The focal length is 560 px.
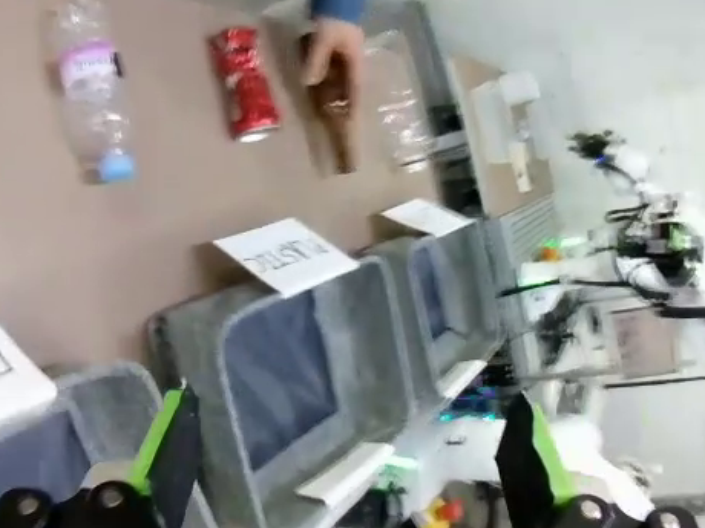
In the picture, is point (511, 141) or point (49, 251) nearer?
point (49, 251)

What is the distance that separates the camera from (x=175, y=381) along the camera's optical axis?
0.47 m

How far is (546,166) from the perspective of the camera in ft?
8.62

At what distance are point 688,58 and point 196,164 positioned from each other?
10.962 ft

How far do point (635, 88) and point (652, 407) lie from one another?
2.01m

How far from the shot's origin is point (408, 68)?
104.0 cm

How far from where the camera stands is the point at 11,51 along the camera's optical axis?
0.39 m

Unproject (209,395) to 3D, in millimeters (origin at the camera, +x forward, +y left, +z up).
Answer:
(439, 117, -109)

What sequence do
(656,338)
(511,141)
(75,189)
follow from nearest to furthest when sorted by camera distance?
(75,189) < (511,141) < (656,338)

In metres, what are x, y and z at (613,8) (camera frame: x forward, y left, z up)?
(2.963, -1.652, 1.586)

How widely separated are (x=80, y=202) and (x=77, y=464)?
0.737 feet

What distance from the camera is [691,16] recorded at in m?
2.71

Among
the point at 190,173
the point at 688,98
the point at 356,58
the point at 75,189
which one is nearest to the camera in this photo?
the point at 75,189

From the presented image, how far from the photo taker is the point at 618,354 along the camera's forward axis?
8.392 ft

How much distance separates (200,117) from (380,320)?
31.8cm

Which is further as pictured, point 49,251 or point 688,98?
point 688,98

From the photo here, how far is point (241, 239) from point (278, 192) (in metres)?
0.13

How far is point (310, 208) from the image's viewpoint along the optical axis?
0.71 meters

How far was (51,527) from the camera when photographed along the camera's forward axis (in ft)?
0.27

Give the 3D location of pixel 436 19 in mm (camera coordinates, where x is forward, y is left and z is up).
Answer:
(3585, -599, 1695)

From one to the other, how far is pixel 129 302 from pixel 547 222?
2.30 m

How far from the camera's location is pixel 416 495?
96.8cm

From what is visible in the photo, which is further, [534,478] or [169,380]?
[169,380]
